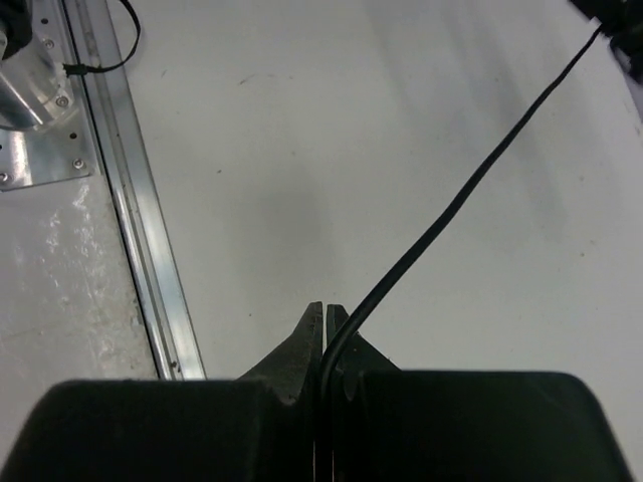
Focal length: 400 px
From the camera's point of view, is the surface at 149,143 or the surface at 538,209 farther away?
surface at 538,209
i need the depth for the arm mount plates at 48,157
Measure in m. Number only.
0.354
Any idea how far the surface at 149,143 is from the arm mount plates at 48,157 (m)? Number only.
0.087
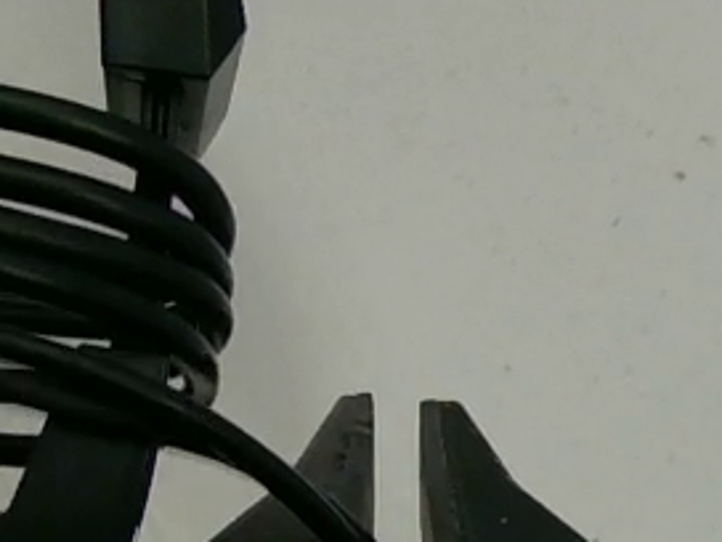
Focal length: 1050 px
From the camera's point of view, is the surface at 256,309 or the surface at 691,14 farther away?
surface at 691,14
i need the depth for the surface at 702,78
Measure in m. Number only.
0.505
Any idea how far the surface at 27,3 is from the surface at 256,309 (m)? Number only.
0.135
